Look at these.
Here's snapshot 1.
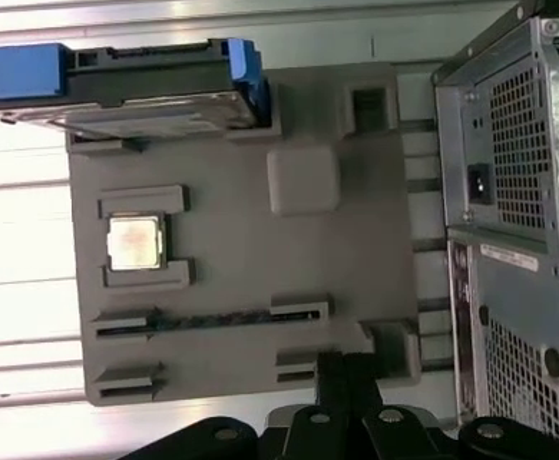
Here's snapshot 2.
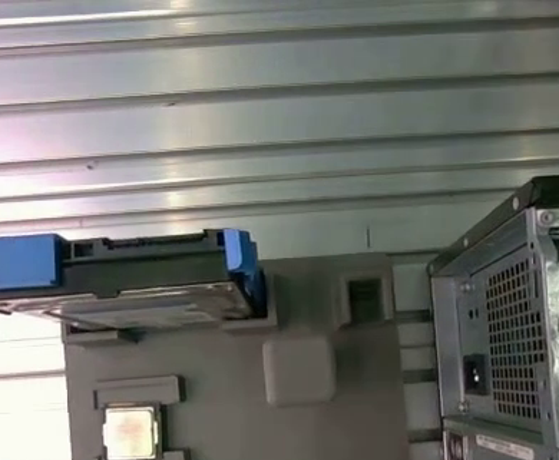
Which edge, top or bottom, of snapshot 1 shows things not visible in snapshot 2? bottom
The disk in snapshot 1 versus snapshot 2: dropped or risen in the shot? risen
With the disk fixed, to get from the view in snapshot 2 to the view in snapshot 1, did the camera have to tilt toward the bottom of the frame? yes
